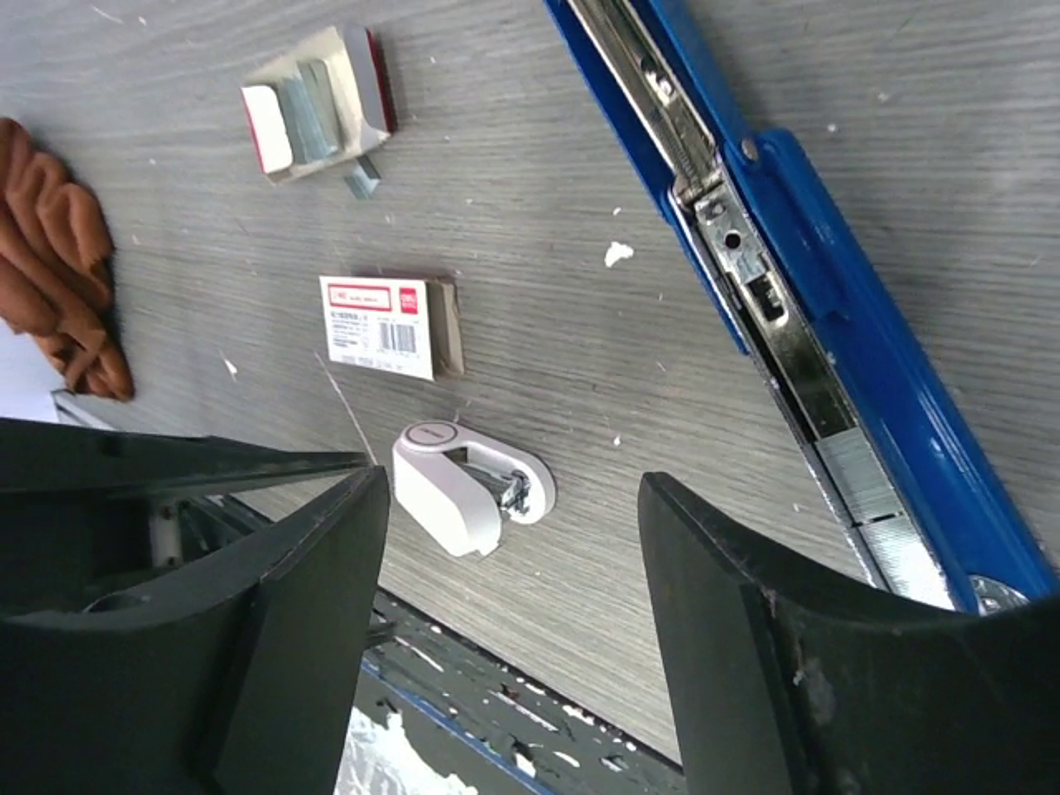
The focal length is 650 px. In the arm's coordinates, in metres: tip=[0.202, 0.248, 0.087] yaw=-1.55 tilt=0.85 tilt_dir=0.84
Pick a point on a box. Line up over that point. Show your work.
Box: pixel (388, 323)
Going straight down, the gripper lands at: (671, 400)
Gap right in the image ≈ -0.114 m
Gap up in the image ≈ 0.012 m
Image right, in the arm's axes = (cos(yaw), sin(yaw)) = (cos(-1.55), sin(-1.55)) = (0.021, -1.000)
Image up, in the arm's axes = (-sin(yaw), cos(yaw)) = (1.000, 0.021)
Move = gap right × image right + gap up × image up = -0.114 × (0.021, -1.000) + 0.012 × (1.000, 0.021) = (0.010, 0.114) m
New position = tip + move = (0.202, 0.248) + (0.010, 0.114) = (0.212, 0.362) m
Length of the move = √(0.010² + 0.114²) = 0.114 m
Already lined up (within 0.02 m)? 0.114 ≥ 0.02, so no
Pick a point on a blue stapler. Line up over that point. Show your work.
Blue stapler: pixel (936, 530)
Going straight down, the gripper lands at: (671, 400)
Gap right in the image ≈ 0.078 m
Gap up in the image ≈ -0.007 m
Image right, in the arm's axes = (cos(yaw), sin(yaw)) = (cos(-1.55), sin(-1.55)) = (0.021, -1.000)
Image up, in the arm's axes = (-sin(yaw), cos(yaw)) = (1.000, 0.021)
Move = gap right × image right + gap up × image up = 0.078 × (0.021, -1.000) + (-0.007) × (1.000, 0.021) = (-0.005, -0.078) m
New position = tip + move = (0.202, 0.248) + (-0.005, -0.078) = (0.197, 0.170) m
Length of the move = √((-0.005)² + (-0.078)²) = 0.078 m
Already lined up (within 0.02 m)? 0.078 ≥ 0.02, so no
